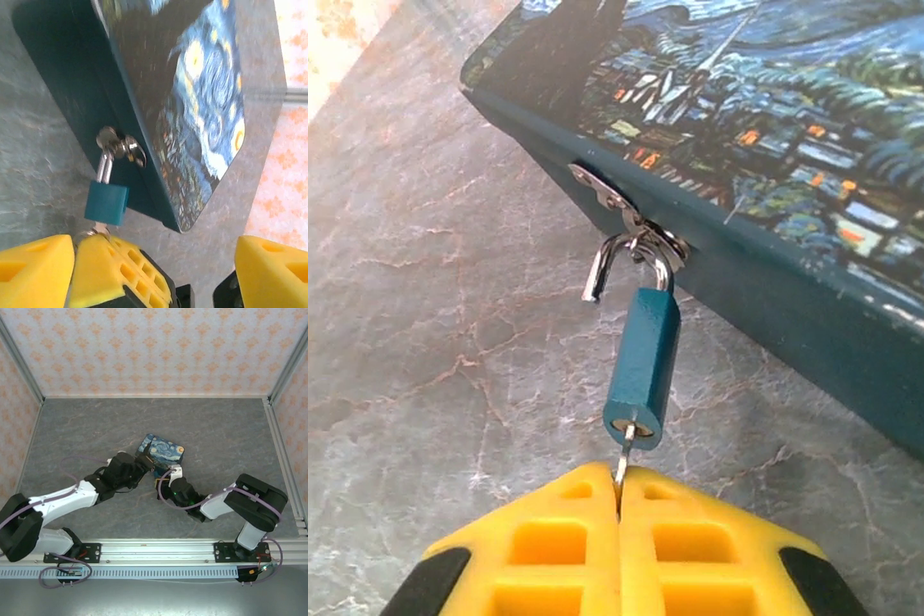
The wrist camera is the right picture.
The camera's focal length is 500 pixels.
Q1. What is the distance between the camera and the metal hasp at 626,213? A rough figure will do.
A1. 11 cm

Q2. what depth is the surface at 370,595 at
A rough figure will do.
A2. 17 cm

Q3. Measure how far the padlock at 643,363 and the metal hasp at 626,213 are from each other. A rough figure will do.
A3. 4 cm

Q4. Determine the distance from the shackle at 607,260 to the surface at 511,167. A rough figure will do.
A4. 17 cm

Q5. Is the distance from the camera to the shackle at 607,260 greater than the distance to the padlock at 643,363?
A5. Yes

